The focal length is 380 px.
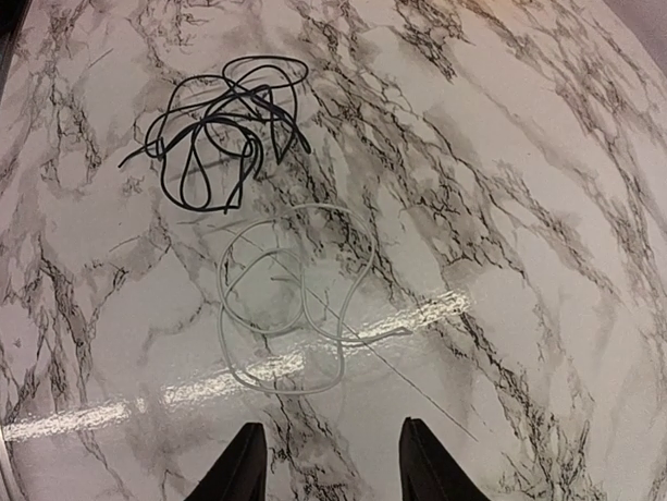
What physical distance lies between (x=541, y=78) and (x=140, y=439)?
0.388m

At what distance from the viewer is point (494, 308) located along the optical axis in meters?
0.202

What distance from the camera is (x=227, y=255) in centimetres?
20.6

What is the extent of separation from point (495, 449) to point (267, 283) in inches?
6.30

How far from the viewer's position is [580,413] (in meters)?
0.184

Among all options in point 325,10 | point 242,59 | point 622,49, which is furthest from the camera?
point 622,49

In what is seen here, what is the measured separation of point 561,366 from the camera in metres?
0.193

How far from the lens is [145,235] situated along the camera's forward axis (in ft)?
0.681

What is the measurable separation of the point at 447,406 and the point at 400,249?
0.301ft

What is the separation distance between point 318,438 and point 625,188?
28.6 centimetres

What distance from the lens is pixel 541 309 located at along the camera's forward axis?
20.3cm

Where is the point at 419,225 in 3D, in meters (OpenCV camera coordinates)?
(0.050, -0.014, 0.216)

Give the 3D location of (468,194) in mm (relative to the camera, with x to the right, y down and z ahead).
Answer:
(84, -35, 223)

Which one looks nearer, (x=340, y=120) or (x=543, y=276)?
(x=543, y=276)

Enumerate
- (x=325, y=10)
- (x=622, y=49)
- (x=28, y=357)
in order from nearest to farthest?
(x=28, y=357) → (x=325, y=10) → (x=622, y=49)

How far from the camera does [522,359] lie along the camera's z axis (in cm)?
19.4

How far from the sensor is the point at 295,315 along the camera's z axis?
0.198 metres

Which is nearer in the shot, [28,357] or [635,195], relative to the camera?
[28,357]

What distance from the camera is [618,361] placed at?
194 millimetres

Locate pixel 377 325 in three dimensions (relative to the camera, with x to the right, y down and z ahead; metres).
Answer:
(0.023, 0.040, 0.198)

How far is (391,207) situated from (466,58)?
15.4 centimetres

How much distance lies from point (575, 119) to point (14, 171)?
455 millimetres
